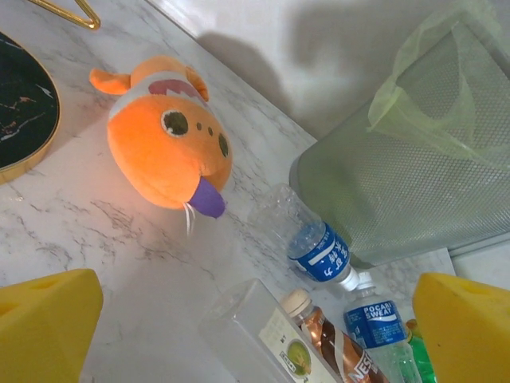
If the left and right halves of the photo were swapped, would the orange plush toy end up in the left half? no
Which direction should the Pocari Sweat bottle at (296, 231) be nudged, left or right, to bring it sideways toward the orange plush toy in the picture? left
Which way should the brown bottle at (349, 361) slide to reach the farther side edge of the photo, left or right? left
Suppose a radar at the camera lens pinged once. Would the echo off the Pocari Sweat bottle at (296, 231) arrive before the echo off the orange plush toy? no
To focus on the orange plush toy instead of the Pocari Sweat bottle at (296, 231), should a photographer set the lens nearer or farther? nearer
